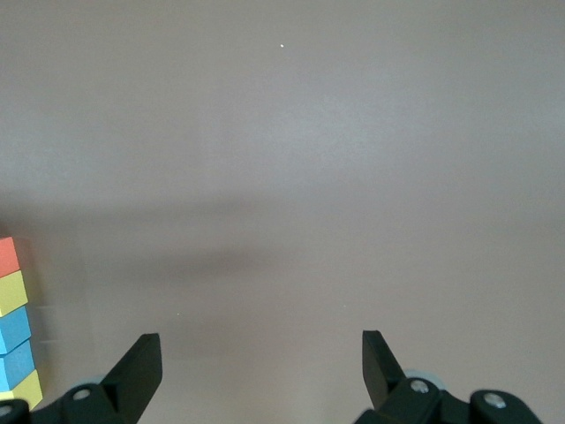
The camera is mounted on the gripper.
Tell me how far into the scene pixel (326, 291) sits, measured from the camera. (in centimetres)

~63.0 cm

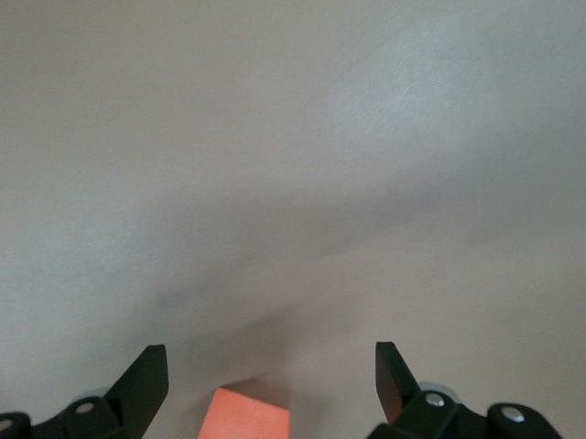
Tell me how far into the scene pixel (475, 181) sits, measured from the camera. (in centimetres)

~25.6 cm

